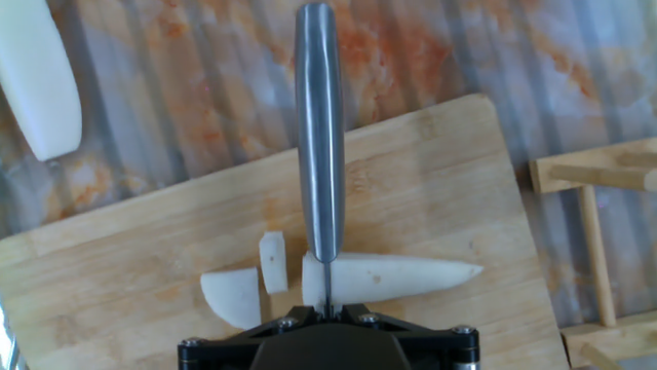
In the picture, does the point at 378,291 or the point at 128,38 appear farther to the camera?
the point at 128,38

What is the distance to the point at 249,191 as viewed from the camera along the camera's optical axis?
30.0 cm

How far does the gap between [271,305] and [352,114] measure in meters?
0.134

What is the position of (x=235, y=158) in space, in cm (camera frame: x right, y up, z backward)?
(-6.3, 0.1, -31.9)

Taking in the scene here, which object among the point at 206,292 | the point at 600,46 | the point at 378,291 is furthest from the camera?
the point at 600,46

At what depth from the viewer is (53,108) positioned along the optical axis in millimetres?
302

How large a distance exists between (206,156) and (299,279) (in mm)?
102

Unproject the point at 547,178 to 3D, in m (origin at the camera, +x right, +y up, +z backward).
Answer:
(0.135, -0.013, -0.295)

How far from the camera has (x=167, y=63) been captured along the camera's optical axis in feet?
1.053

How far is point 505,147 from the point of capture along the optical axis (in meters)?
0.294

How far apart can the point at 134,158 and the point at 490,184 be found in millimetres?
231

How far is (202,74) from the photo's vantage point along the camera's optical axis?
320 millimetres

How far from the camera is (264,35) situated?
0.319 m

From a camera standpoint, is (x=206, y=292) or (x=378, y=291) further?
(x=206, y=292)

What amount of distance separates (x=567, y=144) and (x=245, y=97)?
0.212 metres

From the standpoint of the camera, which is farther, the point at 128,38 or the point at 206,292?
the point at 128,38

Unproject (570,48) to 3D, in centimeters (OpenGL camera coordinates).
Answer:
(15.5, 6.9, -31.1)

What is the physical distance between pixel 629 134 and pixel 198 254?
0.287 metres

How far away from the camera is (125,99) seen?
322 mm

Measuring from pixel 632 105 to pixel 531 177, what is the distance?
0.079 m

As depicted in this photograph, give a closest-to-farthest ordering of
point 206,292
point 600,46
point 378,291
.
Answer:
point 378,291
point 206,292
point 600,46

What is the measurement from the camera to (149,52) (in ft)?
1.054

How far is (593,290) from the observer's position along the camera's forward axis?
30.6 cm
